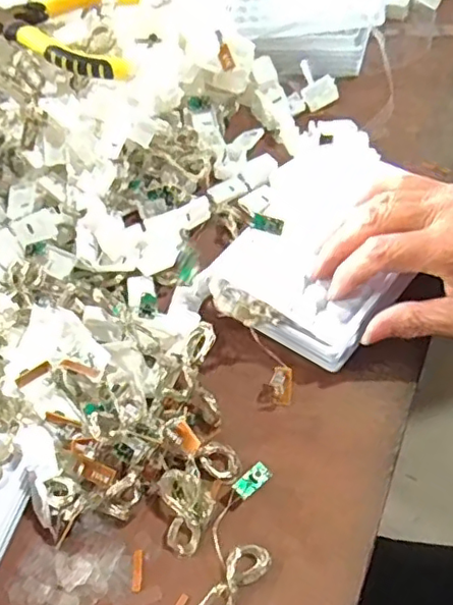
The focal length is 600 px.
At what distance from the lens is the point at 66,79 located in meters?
0.500

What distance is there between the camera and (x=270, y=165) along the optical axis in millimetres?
474

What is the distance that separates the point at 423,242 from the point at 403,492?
791mm

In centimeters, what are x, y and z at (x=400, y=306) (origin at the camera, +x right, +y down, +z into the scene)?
(9.2, 0.3, 32.4)

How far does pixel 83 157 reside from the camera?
46.0 centimetres

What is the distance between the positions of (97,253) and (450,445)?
848 mm

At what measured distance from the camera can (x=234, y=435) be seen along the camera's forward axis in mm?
340

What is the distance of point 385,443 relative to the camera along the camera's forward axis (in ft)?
1.082

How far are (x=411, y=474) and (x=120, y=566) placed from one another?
82.8 cm

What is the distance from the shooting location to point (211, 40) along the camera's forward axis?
1.656 feet

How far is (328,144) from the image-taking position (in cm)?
47.7

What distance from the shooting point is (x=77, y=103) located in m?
0.478

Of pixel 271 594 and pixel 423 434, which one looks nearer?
pixel 271 594

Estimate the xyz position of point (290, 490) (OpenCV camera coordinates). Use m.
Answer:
(0.035, 0.103, 0.317)

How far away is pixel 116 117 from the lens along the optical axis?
0.470 m

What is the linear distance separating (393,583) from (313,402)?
24.3 cm

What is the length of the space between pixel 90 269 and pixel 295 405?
0.167 m

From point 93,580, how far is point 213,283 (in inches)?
7.46

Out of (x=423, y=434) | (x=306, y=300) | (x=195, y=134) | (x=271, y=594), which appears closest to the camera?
(x=271, y=594)

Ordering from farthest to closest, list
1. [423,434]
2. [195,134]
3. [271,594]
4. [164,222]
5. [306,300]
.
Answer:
[423,434] → [195,134] → [164,222] → [306,300] → [271,594]

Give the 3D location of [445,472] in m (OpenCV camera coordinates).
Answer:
(0.381, 0.295, 1.013)

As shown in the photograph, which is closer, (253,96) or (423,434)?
(253,96)

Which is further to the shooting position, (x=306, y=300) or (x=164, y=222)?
(x=164, y=222)
